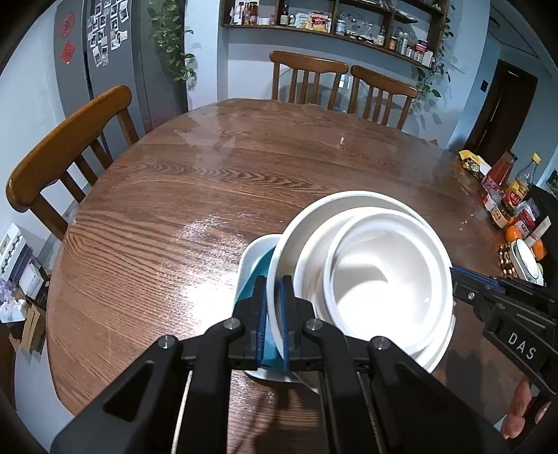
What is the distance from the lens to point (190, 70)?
97.1 cm

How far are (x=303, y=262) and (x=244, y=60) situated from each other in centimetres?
149.7

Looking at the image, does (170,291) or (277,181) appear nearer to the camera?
(170,291)

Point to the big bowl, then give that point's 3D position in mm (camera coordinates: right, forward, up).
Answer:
(313, 217), at (21, 136, 7)

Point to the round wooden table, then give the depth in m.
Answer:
(209, 168), 0.339 m

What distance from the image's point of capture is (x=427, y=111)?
1097 mm

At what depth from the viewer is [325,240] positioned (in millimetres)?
129

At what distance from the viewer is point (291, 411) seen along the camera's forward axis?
0.458 ft

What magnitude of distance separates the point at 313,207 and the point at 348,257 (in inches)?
1.59

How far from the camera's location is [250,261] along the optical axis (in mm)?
203

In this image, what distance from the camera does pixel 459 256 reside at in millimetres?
276

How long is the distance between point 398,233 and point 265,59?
1.438 meters

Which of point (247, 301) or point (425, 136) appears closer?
point (247, 301)

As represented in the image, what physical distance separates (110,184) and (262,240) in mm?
321

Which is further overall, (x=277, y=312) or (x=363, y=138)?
(x=363, y=138)

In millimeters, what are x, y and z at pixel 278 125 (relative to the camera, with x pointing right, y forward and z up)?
(-6, 471, 247)

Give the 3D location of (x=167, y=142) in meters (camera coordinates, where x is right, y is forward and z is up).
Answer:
(-0.245, 0.392, 0.187)

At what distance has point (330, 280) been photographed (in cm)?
10.7

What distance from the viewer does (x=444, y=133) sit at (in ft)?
3.869

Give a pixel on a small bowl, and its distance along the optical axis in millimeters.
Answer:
(379, 279), 141 millimeters
